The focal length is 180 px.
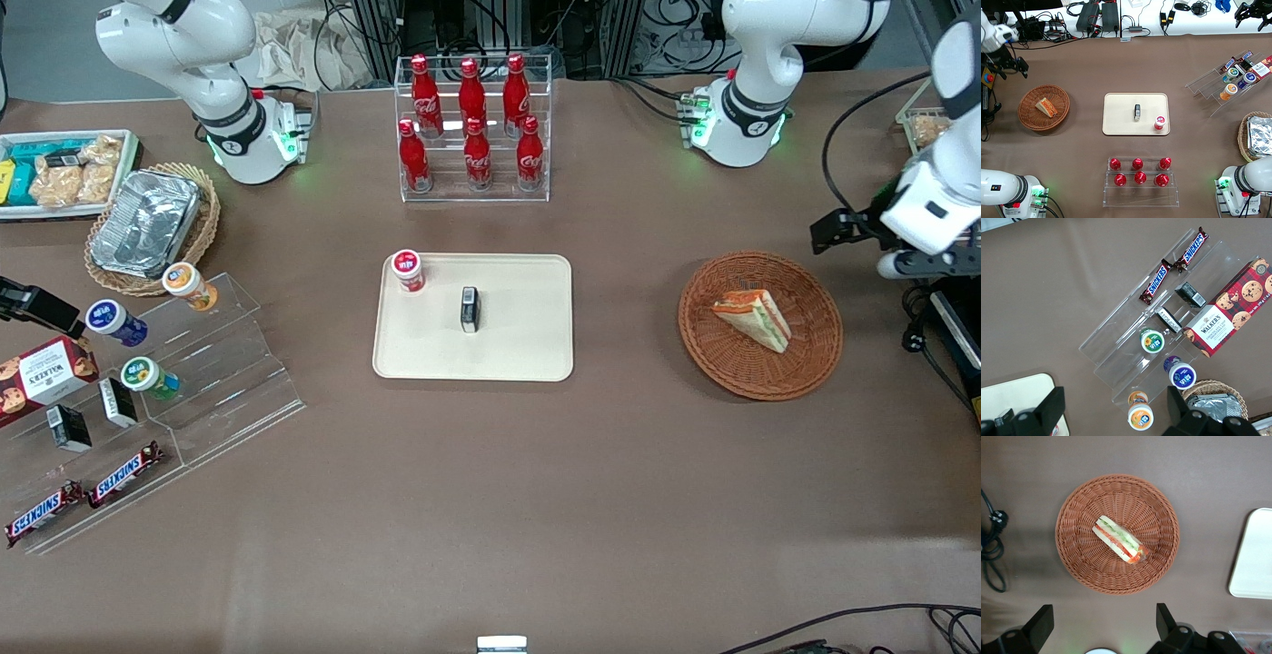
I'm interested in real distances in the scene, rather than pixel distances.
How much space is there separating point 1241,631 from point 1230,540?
1.072ft

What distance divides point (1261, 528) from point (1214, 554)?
0.139 meters

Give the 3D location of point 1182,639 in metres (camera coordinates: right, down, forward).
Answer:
(0.030, 0.051, 0.097)

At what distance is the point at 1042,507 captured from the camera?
44.3cm

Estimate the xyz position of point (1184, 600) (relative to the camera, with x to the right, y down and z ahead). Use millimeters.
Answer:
(175, 163, 538)

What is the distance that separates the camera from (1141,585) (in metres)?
0.456

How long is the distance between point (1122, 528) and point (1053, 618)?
0.895 feet

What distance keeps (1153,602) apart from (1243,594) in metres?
0.276

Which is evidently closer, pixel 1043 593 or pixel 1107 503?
pixel 1107 503

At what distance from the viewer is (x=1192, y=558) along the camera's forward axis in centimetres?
50.0

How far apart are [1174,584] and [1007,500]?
502 millimetres

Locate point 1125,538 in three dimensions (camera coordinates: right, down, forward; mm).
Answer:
(-4, -20, 371)

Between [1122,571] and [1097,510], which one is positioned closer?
[1097,510]

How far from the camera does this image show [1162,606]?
14.0 cm

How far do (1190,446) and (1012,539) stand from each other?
0.509 metres

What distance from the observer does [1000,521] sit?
427 millimetres

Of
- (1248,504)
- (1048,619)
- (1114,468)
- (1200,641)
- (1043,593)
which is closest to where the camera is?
(1200,641)

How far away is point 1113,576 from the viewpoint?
1.596ft

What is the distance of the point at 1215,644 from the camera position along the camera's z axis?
0.092 m

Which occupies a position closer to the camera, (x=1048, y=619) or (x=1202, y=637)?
(x=1202, y=637)

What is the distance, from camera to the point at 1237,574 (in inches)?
20.33

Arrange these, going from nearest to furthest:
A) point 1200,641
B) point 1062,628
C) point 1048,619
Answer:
1. point 1200,641
2. point 1048,619
3. point 1062,628

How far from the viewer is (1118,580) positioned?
475 mm
